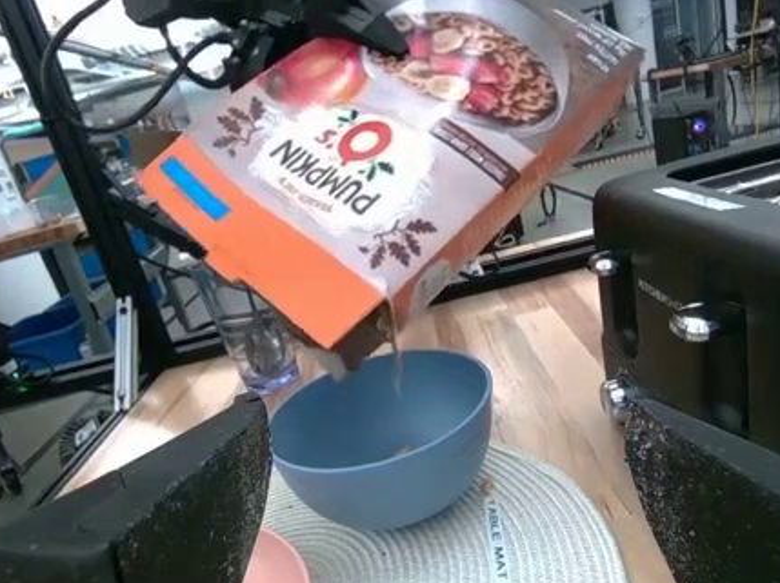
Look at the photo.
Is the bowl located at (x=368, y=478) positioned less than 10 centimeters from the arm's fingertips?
no

